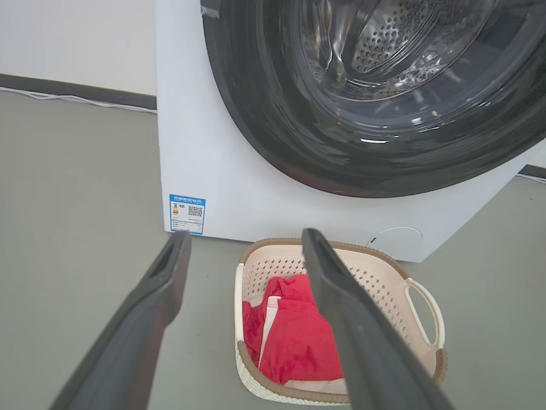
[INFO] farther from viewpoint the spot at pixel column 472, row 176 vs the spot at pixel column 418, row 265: the spot at pixel column 418, row 265
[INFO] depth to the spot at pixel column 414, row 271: 76.2 centimetres
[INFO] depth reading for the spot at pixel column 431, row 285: 73.8 centimetres
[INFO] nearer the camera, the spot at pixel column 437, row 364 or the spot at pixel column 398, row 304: the spot at pixel column 437, row 364
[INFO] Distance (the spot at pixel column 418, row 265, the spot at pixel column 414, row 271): 3.1 centimetres
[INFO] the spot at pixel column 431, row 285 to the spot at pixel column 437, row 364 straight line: 32.3 centimetres
